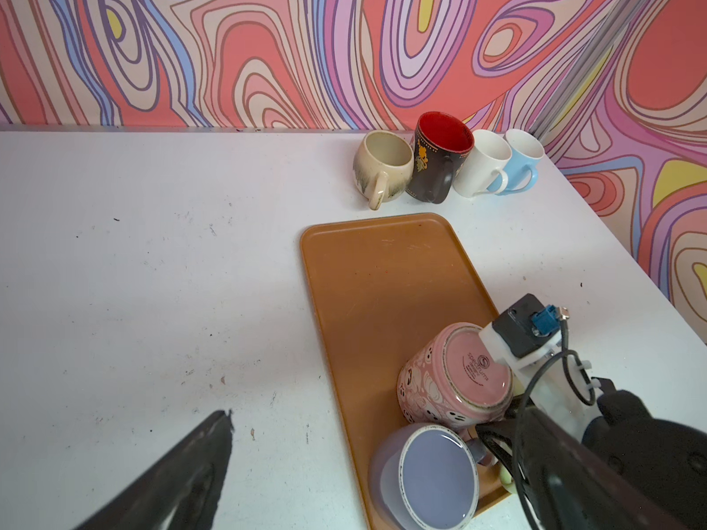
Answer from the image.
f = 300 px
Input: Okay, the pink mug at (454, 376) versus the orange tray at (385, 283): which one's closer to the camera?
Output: pink mug
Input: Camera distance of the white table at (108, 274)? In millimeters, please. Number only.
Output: 383
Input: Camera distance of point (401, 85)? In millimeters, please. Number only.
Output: 620
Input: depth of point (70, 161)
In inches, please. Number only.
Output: 18.1
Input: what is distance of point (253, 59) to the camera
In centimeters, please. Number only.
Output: 51.3
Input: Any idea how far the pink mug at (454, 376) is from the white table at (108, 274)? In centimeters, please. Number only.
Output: 41.3
